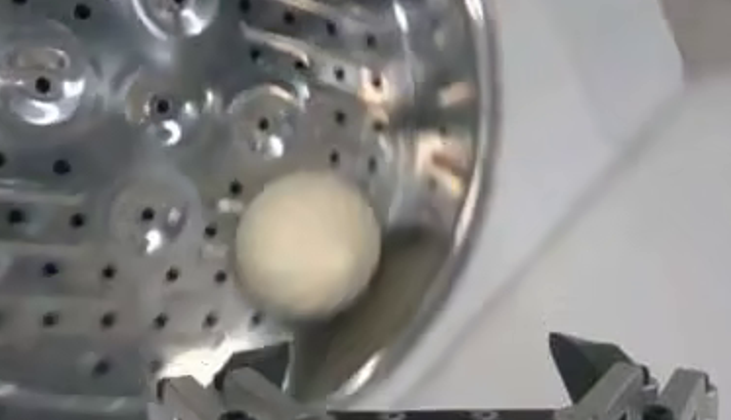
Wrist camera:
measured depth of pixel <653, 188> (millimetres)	633
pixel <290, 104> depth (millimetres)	334
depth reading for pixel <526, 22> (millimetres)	588
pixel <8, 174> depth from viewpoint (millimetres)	282
